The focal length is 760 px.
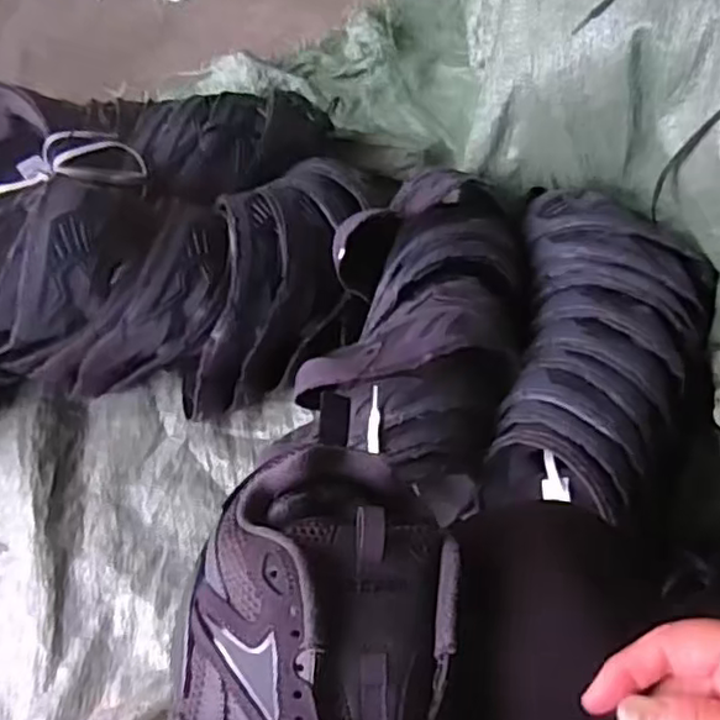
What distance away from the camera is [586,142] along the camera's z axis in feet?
2.653

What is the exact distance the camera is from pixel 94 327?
2.373ft

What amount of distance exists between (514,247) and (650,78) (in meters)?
0.196

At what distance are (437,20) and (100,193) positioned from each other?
603 mm

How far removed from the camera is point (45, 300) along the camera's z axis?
2.253ft

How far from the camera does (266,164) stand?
84.7 cm

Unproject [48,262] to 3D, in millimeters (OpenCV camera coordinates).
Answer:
(-265, -79, 687)

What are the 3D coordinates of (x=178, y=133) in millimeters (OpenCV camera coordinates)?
(-185, -228, 836)

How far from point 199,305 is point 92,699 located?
386 mm

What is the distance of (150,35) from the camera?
113.0 cm

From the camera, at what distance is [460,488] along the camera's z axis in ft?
2.378

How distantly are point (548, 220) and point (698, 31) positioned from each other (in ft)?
0.683

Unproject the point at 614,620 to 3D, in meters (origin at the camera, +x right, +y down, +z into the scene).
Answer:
(0.135, 0.139, 0.383)

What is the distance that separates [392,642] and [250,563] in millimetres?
69

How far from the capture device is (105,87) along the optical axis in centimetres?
106.9

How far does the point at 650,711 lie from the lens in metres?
0.299

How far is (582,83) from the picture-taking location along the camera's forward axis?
0.761 metres
